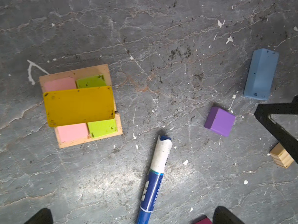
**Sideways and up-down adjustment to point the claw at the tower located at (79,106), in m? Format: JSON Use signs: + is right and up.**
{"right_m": -0.045, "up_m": 0.036}

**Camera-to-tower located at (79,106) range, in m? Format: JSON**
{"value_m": 0.145}

